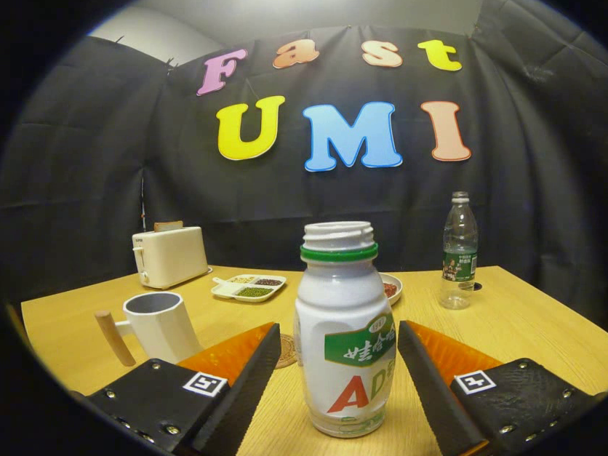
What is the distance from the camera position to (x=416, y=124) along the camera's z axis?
616mm

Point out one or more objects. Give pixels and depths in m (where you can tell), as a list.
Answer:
- small dish (391, 287): 0.392 m
- white cup (161, 325): 0.191 m
- white toaster (169, 255): 0.550 m
- round woven coaster (287, 350): 0.263 m
- clear plastic water bottle (459, 252)
- wooden table (525, 325): 0.201 m

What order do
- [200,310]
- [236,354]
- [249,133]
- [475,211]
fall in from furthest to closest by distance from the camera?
1. [249,133]
2. [475,211]
3. [200,310]
4. [236,354]

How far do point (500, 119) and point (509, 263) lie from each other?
57.1 centimetres

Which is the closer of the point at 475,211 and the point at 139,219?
the point at 475,211

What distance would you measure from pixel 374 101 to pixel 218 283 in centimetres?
74.8

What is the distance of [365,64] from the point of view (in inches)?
24.83

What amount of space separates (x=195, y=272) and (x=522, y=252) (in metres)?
1.024

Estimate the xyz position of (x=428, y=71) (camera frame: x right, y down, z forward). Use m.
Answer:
(0.403, -0.640, 0.574)

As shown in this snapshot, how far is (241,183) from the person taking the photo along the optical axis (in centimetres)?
79.2

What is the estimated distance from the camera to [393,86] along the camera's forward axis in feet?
2.024

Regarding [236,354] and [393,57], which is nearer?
[236,354]

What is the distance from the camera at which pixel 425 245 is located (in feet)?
2.126

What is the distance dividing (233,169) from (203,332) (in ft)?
2.108

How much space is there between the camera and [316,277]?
0.122 meters

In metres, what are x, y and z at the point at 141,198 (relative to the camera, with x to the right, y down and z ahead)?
(-0.744, -0.154, 0.891)

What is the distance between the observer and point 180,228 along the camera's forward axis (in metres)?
0.646

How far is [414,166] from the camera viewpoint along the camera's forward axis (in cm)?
63.4
